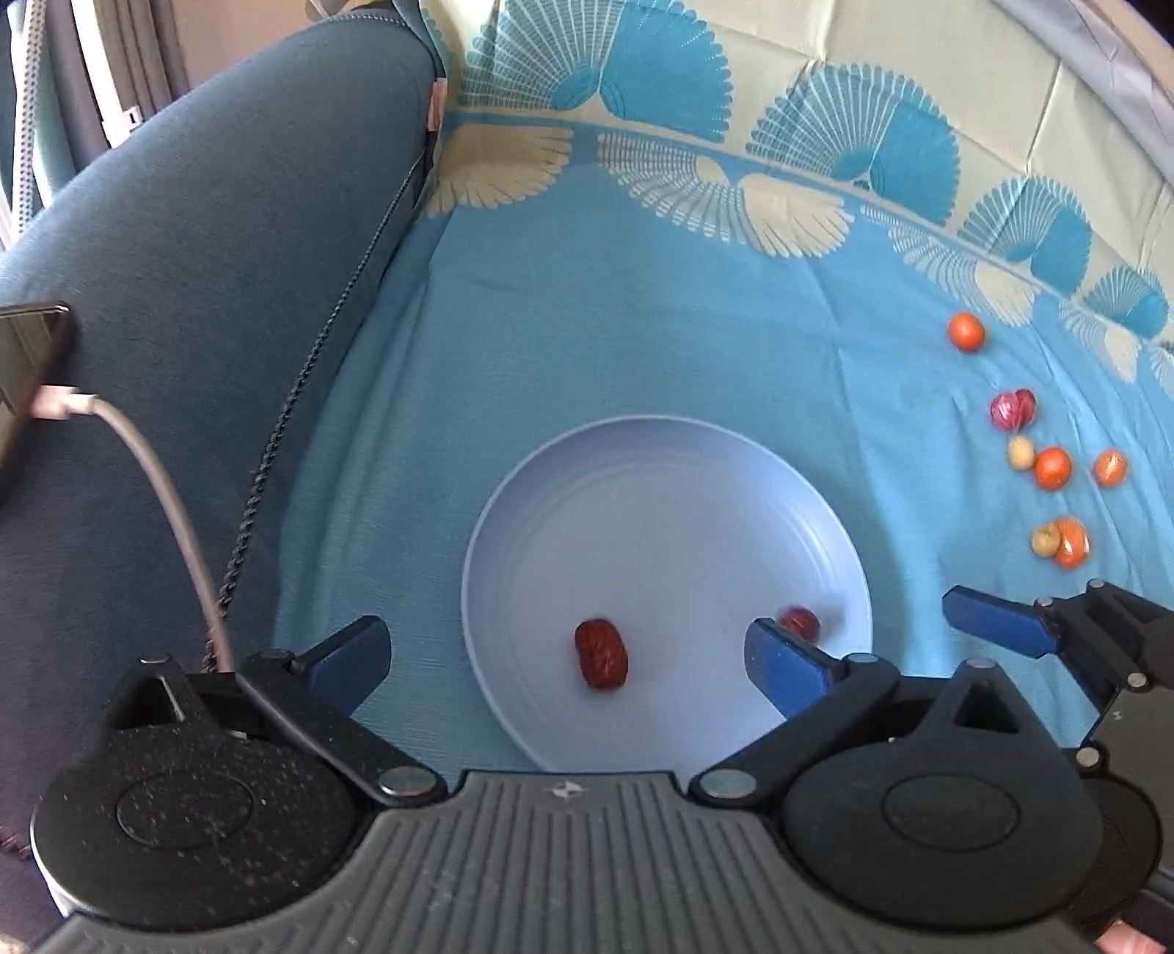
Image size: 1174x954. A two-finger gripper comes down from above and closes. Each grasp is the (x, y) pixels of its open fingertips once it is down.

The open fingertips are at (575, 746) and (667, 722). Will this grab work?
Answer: No

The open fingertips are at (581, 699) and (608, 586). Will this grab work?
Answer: No

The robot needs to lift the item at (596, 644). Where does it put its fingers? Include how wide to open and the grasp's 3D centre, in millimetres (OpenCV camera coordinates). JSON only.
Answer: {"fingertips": [[554, 667], [643, 646]], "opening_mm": 42, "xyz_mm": [12, 73, 232]}

